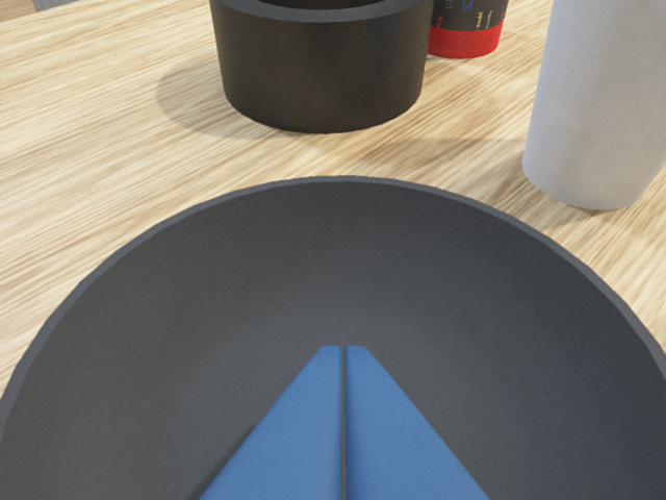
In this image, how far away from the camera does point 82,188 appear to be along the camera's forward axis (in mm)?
195

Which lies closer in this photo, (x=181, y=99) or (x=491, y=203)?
(x=491, y=203)

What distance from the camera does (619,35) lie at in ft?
0.465

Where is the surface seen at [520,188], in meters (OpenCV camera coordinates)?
(0.073, -0.024, 0.196)

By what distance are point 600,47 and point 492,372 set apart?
9.9cm

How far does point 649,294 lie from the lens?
15.8 cm

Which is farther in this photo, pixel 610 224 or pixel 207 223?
pixel 610 224

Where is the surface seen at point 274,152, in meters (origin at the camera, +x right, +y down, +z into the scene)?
(-0.025, -0.041, 0.212)

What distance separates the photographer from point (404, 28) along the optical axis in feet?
0.662

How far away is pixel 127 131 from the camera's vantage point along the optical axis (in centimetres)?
22.3

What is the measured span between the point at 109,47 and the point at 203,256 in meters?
0.206

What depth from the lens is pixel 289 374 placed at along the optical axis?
0.134m

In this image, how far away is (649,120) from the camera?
0.155 metres

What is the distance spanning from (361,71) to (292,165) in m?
0.047

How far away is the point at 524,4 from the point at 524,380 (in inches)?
11.47

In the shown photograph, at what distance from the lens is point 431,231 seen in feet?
0.473

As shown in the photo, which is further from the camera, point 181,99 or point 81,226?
point 181,99

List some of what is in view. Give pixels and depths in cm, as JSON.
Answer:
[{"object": "cup", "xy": [599, 103], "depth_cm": 15.7}, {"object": "bowl", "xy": [342, 276], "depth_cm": 14.9}]
